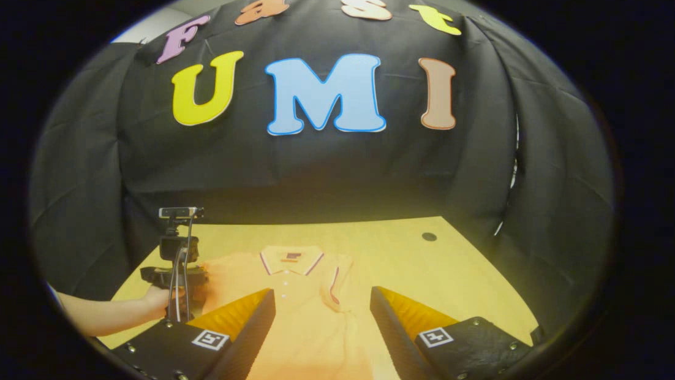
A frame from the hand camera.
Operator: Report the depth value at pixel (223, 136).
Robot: Around 53.7 centimeters
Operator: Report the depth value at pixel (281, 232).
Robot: Around 62.6 centimeters
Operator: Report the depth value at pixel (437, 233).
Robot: Around 61.6 centimeters
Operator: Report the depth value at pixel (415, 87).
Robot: Around 50.5 centimeters
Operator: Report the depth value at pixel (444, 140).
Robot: Around 59.7 centimeters
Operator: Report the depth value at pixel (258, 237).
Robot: Around 58.8 centimeters
